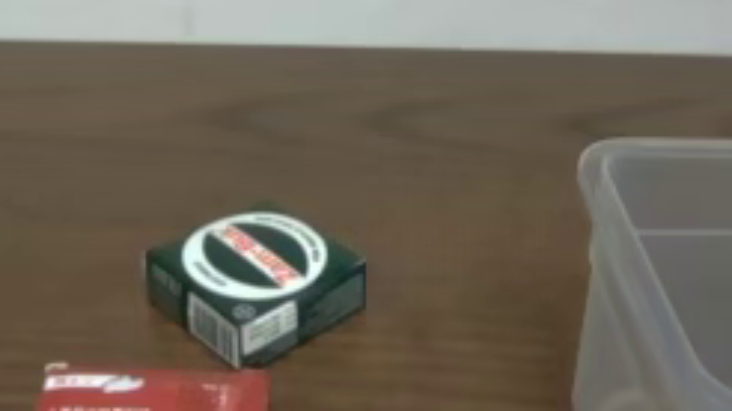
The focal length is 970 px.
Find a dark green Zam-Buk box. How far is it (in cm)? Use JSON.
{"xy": [257, 281], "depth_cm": 36.3}
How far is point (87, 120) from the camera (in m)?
0.521
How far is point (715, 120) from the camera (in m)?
0.558
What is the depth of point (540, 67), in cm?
60.7
